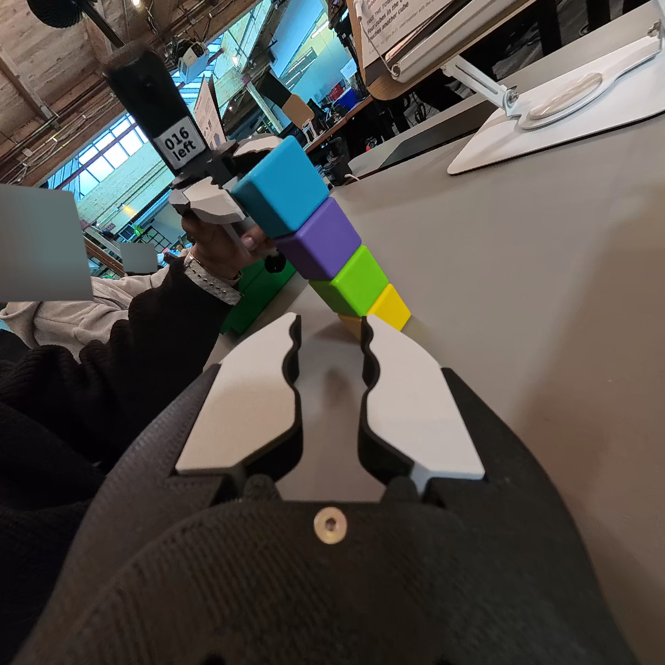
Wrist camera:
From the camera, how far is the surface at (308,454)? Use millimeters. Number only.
228

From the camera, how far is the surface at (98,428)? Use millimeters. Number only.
319

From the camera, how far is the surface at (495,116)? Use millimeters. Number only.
406

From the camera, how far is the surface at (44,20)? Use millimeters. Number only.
1319

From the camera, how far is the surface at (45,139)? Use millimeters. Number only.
4332

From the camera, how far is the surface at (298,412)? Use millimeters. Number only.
78

